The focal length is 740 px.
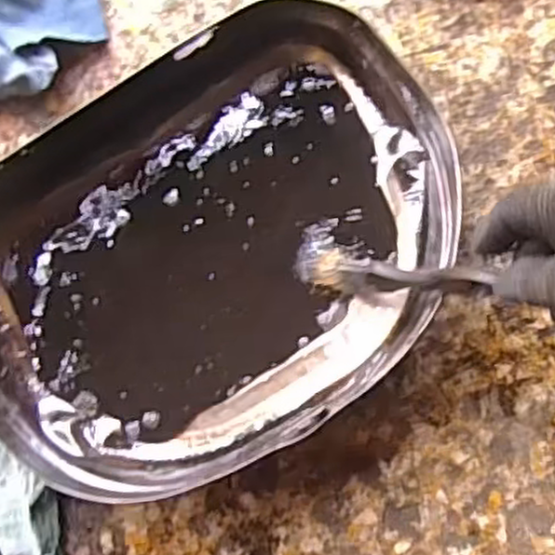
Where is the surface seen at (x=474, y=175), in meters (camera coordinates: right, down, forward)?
(0.148, -0.076, 0.553)

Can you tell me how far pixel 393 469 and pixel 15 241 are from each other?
12.86 inches

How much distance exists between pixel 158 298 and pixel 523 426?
11.14 inches

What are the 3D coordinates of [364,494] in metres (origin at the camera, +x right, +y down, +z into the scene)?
(0.064, 0.158, 0.530)

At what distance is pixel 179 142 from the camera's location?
1.868ft

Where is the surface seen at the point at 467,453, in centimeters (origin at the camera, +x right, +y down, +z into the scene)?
(13.8, 12.7, 52.5)

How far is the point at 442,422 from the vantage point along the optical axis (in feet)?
1.736

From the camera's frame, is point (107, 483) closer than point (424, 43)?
Yes

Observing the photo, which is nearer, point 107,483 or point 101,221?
point 107,483

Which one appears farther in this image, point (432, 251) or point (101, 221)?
point (101, 221)

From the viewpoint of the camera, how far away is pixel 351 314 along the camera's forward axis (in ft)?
1.744

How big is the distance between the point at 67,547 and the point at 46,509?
3.5 cm

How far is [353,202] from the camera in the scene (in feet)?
1.801

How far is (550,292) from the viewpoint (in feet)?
1.139

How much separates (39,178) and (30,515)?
0.241 metres

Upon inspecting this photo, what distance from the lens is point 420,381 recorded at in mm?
536

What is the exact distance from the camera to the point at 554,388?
0.524 m

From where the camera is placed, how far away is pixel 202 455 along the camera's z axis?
527 millimetres

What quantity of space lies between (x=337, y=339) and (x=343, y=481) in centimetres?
10.5

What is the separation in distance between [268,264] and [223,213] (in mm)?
51

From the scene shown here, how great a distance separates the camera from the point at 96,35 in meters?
0.592
